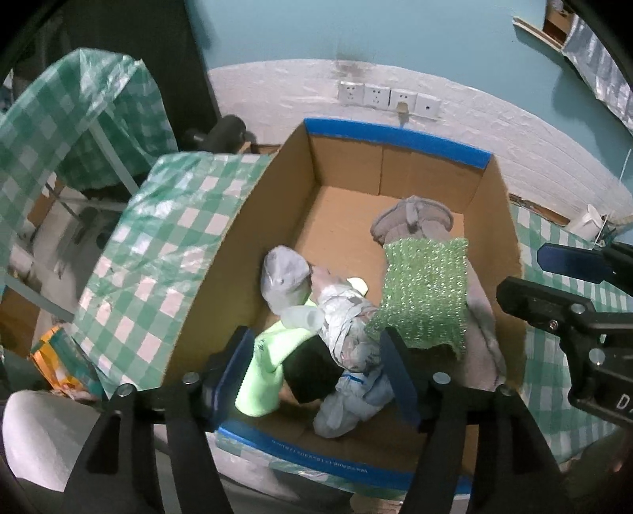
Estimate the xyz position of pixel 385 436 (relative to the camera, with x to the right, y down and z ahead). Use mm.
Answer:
(68, 164, 185)

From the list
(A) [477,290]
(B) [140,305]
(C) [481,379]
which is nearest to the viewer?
(C) [481,379]

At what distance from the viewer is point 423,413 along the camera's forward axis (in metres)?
0.061

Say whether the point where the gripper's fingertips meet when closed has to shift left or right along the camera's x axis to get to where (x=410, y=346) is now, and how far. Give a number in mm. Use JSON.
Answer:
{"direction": "right", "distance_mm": 63}

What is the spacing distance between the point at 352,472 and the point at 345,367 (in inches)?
2.99

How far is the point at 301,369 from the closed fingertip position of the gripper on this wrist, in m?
0.071

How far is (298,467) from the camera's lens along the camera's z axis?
170mm

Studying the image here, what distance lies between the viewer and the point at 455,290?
16.7cm

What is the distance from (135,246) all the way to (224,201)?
170mm

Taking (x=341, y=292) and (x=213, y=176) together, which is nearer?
(x=341, y=292)

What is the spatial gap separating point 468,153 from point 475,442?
27.1cm

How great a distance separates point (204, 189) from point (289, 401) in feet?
1.122

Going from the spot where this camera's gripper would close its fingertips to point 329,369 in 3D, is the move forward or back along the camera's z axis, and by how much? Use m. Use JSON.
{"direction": "forward", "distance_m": 0.053}

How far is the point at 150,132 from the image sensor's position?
1.265 ft

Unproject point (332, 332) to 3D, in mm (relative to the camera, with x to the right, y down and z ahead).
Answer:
(12, 47, 169)

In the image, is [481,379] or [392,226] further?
[392,226]

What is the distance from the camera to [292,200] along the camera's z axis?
273 millimetres

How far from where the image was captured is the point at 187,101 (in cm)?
61.9

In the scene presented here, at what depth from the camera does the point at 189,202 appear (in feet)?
1.161

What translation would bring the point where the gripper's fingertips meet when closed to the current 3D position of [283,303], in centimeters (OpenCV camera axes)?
(-3.0, 0.0, 9.9)

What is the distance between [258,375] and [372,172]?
0.854 feet

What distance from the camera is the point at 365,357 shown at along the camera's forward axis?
155 millimetres

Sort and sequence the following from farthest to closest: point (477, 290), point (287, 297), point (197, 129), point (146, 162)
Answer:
point (197, 129) → point (146, 162) → point (287, 297) → point (477, 290)

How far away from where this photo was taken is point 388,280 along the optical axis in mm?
193

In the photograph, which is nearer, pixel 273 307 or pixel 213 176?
pixel 273 307

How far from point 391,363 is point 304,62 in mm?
845

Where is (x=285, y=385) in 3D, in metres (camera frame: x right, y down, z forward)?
(-0.029, 0.116, 0.216)
